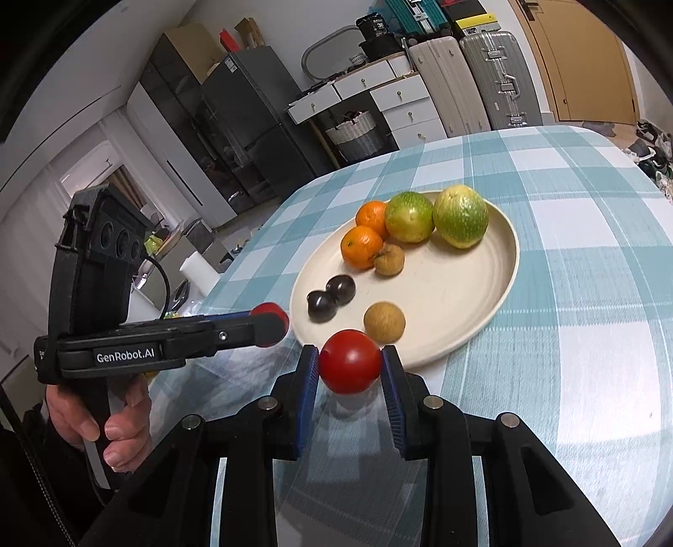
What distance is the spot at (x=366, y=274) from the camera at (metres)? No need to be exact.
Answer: 0.25 metres
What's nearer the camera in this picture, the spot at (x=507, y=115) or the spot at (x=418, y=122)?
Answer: the spot at (x=507, y=115)
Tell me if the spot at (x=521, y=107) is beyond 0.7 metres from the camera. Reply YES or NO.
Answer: YES
